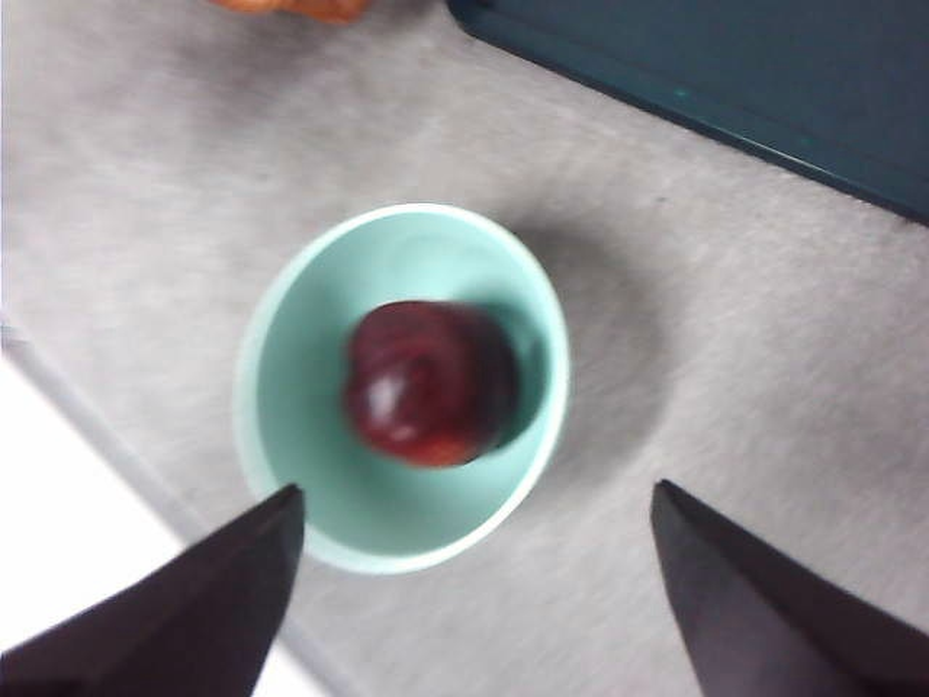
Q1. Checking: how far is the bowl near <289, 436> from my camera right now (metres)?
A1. I'd say 0.256 metres.

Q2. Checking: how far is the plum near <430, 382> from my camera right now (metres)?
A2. I'd say 0.211 metres.

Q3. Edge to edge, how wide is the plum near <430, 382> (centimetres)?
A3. roughly 6.3 centimetres

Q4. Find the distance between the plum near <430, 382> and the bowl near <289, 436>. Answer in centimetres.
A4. My estimate is 7.7 centimetres.

